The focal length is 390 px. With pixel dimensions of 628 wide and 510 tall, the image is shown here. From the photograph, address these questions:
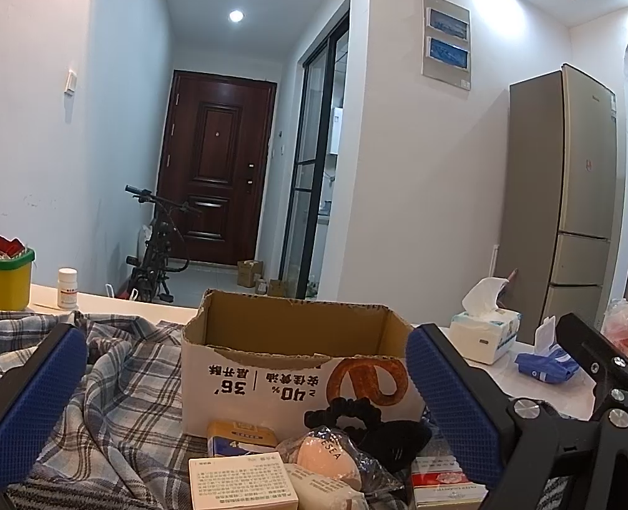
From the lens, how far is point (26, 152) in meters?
0.905

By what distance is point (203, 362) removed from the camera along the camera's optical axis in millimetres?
280

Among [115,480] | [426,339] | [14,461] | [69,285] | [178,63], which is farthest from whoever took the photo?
[178,63]

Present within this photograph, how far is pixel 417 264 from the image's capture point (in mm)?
1905

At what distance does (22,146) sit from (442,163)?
1.822 meters

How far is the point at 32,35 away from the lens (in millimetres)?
747

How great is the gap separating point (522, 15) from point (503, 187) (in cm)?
117.9

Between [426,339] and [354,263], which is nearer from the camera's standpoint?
[426,339]

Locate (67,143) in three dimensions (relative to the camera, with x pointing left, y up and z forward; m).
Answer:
(0.960, 0.427, 1.238)

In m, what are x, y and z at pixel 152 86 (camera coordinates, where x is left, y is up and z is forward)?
(1.319, 1.399, 2.762)

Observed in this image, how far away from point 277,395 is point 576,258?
189.3 centimetres

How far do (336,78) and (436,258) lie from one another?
152.2 centimetres

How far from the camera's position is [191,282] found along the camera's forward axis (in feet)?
11.170

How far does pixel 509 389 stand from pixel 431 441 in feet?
0.831

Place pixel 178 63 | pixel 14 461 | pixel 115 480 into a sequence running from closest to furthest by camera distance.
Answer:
pixel 14 461 < pixel 115 480 < pixel 178 63

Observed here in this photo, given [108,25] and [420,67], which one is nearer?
[108,25]

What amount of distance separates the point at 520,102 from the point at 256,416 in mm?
2186

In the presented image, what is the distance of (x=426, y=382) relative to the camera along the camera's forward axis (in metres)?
0.101

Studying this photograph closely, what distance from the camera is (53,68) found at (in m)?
0.949

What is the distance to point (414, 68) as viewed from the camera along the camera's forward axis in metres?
1.733

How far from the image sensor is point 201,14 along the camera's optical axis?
2831mm

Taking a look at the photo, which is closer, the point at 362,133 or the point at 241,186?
the point at 362,133

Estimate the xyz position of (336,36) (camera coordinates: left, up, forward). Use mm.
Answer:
(-216, 1548, 2441)
